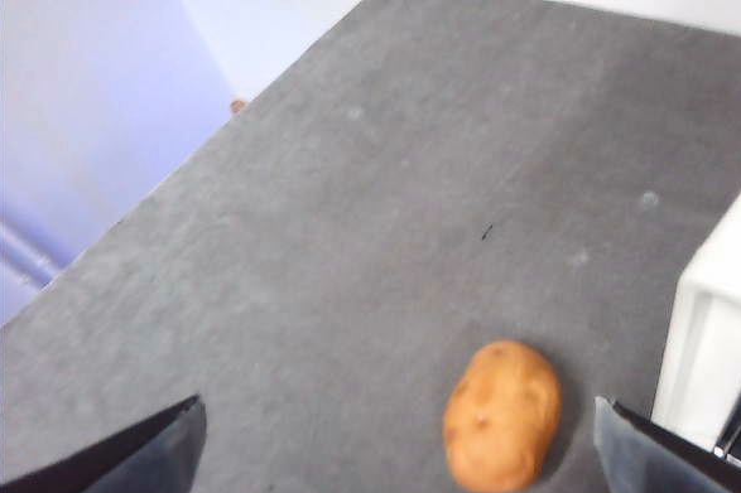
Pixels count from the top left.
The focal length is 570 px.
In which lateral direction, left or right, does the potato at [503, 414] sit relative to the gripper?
Right
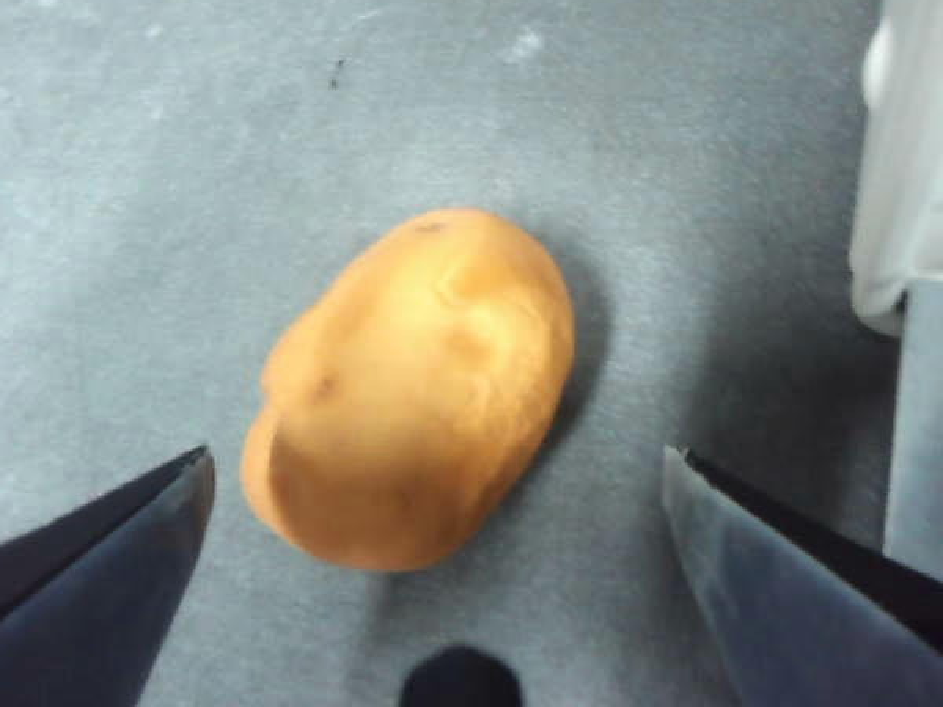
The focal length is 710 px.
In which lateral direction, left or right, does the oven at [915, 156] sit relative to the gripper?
Right
